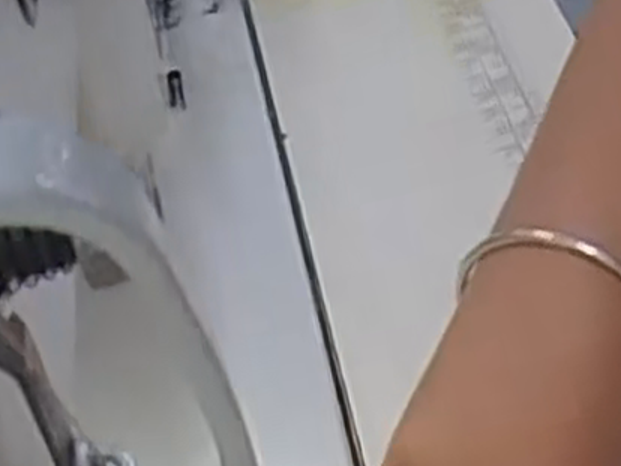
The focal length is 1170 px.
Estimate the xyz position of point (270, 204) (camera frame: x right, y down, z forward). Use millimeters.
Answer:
(-16, -11, 464)

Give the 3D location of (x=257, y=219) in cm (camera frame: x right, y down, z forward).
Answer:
(-2.1, -0.5, 46.7)

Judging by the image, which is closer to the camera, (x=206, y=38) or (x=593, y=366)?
(x=593, y=366)

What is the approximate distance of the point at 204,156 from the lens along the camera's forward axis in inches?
17.24

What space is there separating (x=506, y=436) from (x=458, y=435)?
0.01 m

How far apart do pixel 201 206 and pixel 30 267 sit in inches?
12.89

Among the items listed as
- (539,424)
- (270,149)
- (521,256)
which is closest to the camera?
(539,424)

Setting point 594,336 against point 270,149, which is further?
point 270,149

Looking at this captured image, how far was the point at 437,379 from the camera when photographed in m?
0.31

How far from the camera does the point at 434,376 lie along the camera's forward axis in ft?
1.02

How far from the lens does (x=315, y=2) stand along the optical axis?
473 mm

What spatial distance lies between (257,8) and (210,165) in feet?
0.26

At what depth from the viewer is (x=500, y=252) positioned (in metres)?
0.32

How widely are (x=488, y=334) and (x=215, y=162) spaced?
169mm

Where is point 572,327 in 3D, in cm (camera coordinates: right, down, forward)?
(6.5, 2.3, 28.9)

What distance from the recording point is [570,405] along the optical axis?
0.28 meters

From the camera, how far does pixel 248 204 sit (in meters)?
0.46

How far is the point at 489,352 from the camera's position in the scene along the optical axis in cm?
30.0

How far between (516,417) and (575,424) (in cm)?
1.5

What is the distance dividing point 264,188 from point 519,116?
0.10m

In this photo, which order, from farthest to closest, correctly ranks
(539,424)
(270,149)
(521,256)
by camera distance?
(270,149), (521,256), (539,424)

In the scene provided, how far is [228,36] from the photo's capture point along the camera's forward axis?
47.6 cm
